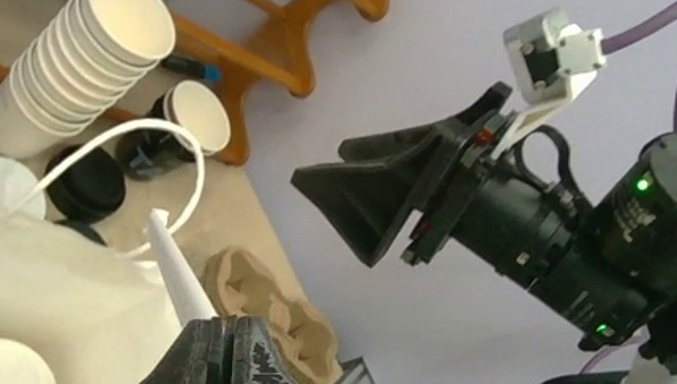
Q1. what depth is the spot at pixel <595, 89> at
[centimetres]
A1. 82.5

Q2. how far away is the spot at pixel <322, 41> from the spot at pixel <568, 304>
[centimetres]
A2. 67.0

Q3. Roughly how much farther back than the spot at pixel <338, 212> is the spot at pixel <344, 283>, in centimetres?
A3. 61.9

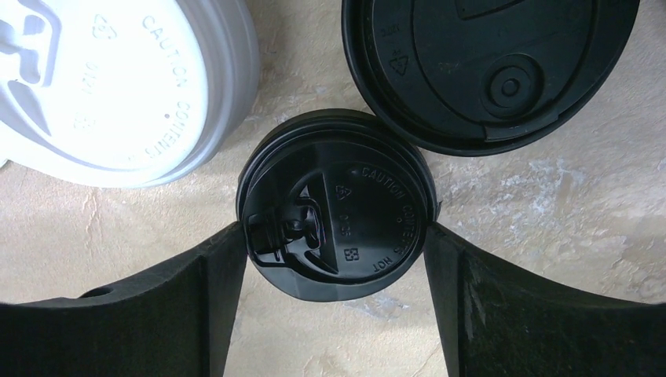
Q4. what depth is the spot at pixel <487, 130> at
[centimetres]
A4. 10.4

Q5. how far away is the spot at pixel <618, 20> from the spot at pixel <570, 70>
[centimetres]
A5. 1.6

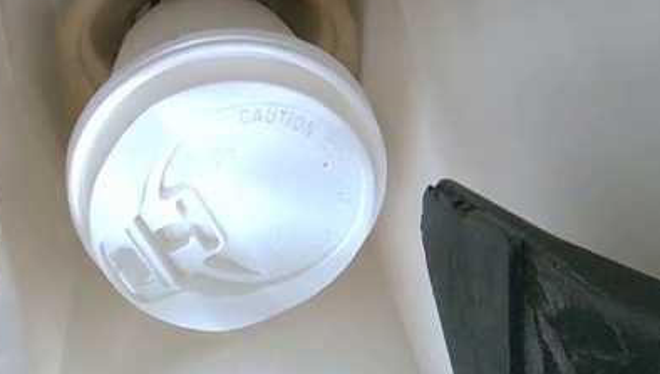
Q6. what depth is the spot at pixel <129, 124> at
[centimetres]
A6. 17.7

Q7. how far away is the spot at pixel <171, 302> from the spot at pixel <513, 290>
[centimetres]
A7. 11.5

